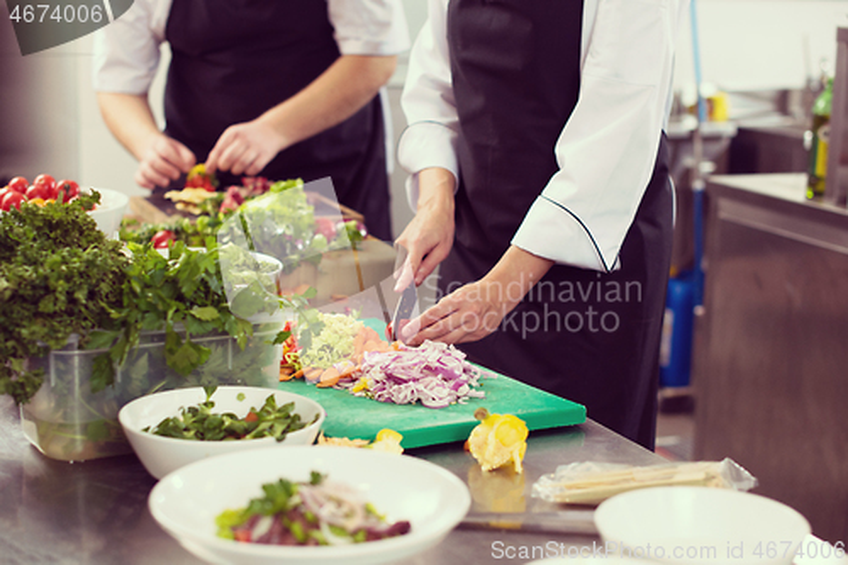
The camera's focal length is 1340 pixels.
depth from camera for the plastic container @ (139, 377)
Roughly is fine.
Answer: Looks like 141 cm.
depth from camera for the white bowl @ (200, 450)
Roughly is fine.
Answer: Looks like 129 cm.
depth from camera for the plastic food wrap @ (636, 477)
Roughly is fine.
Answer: Looks like 131 cm.
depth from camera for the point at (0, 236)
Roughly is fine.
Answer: Looks like 137 cm.
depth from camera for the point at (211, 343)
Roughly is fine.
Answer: Looks like 144 cm.
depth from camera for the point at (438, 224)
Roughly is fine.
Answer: Looks like 194 cm.
